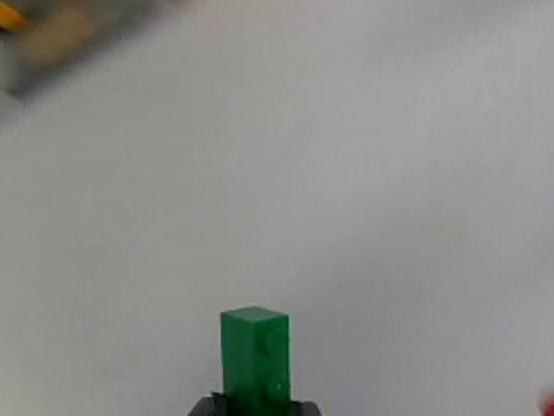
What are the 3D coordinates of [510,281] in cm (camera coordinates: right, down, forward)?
(10.8, 3.4, 38.2)

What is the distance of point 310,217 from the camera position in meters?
0.366

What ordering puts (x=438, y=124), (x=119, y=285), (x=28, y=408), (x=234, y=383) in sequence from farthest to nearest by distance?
(x=438, y=124)
(x=119, y=285)
(x=28, y=408)
(x=234, y=383)

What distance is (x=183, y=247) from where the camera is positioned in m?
0.348

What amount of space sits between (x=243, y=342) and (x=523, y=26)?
328 mm

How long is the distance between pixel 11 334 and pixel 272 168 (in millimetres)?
129

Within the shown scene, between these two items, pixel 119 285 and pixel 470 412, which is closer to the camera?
pixel 119 285

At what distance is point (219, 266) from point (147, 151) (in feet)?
0.186

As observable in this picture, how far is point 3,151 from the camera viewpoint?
34.0 cm

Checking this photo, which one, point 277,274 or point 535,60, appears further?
point 535,60

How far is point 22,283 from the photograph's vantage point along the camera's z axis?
32.8 centimetres

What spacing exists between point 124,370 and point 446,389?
0.141 m

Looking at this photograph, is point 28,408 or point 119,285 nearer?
point 28,408

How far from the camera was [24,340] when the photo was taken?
32.2 cm

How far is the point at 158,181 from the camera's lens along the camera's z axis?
353mm

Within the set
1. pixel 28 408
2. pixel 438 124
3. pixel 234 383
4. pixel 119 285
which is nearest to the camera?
pixel 234 383

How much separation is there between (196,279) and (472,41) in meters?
0.180

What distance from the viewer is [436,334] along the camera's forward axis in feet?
1.200

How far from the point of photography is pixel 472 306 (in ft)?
1.227

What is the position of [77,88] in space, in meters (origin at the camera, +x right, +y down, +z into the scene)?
(-0.083, -0.049, 0.355)

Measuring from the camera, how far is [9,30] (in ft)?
0.943

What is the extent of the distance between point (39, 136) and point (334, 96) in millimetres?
130

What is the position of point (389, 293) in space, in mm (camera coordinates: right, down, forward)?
(50, 38, 365)
